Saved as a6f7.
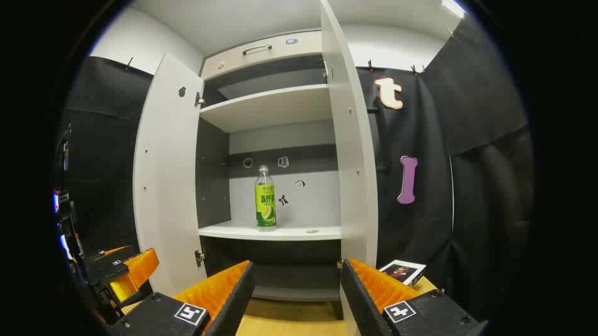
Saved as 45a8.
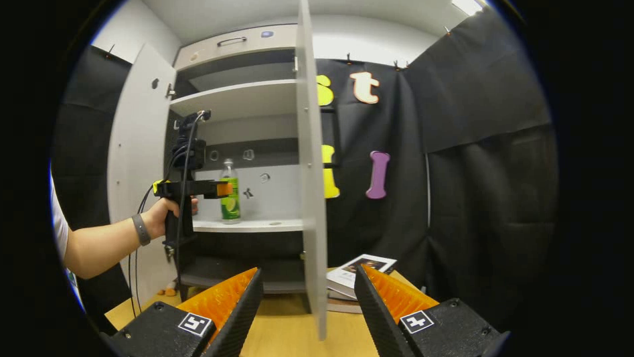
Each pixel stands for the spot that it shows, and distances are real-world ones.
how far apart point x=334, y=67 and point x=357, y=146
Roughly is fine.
About 24 in
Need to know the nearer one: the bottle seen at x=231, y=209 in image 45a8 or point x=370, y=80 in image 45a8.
The bottle seen at x=231, y=209 in image 45a8
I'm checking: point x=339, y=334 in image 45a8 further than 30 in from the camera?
No
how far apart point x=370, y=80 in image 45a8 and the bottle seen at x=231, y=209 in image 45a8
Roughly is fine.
About 46 in
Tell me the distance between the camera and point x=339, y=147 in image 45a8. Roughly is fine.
About 42 in
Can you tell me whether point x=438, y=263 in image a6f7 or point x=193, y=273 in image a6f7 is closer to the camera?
Point x=193, y=273 in image a6f7
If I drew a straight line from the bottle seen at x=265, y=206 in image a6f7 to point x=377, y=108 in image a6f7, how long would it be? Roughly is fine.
About 35 in
